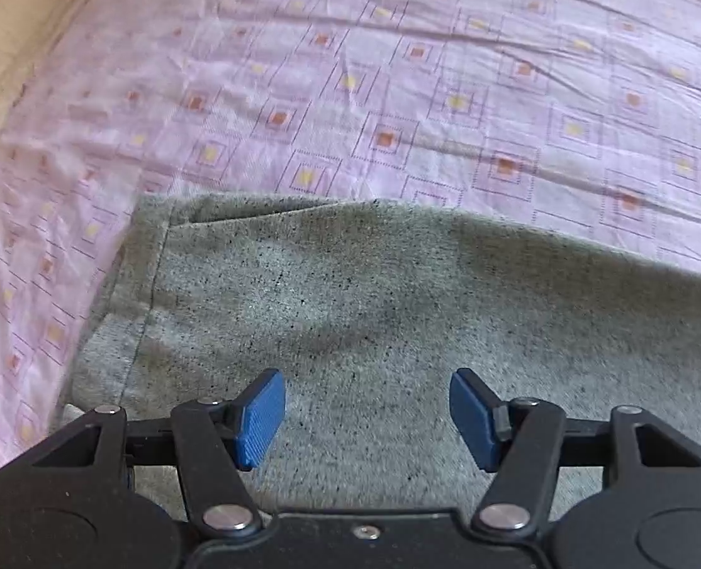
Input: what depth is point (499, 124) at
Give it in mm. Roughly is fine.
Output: 275 millimetres.
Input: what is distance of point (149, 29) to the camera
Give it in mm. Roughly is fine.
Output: 399 millimetres.
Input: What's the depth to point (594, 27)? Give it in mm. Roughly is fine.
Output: 285 millimetres.
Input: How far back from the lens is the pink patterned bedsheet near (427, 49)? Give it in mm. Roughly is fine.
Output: 309 millimetres.
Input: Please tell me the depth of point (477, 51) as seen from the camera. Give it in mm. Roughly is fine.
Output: 298 millimetres.
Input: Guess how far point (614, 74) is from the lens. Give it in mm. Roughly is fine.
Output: 269 millimetres.
